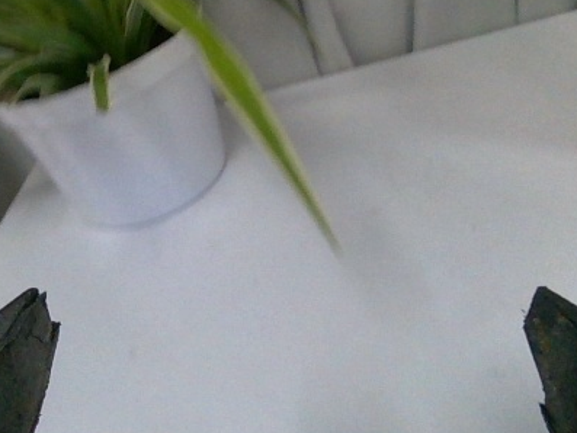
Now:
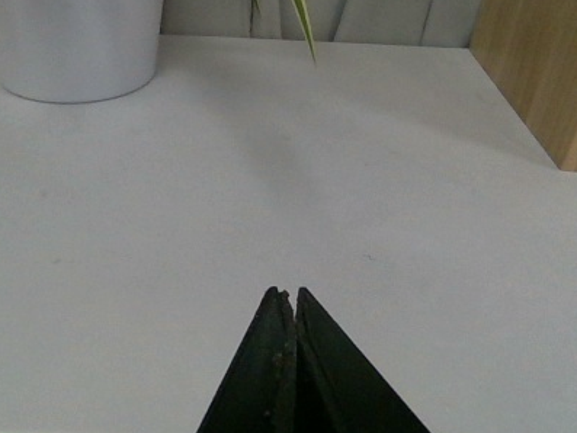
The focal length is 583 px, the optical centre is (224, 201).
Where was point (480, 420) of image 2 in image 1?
out of view
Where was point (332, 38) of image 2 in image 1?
[409, 48]
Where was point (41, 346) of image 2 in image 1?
out of view
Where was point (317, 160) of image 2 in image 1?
[415, 233]
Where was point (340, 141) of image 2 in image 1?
[439, 198]
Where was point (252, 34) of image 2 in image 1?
[321, 72]
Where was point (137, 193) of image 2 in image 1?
[224, 330]
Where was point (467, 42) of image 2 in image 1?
[576, 2]
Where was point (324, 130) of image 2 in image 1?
[418, 185]
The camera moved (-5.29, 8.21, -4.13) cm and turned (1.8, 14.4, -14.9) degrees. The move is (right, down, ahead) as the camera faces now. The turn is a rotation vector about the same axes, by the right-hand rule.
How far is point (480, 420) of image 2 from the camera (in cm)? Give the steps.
Match in image 1: out of view, so can't triangulate
Estimated depth ≈ 25.3 cm
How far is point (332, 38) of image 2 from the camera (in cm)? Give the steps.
Match in image 1: (409, 48)
Lens distortion: small
With the camera's turn undone = (409, 48) rotated by (-1.8, -14.4, 14.9) degrees = (286, 106)
Parallax in y = 106 - 38 = 68 px
Pixels from centre = 106 - 201 = -95 px
Depth = (focal length * move down - pixels from centre * move ahead) / parallax = (583 * 8.21 - (-95) * (-4.13)) / 68 = (4786.43 - 392.35) / 68 = 4394.08 / 68 = 64.6 cm
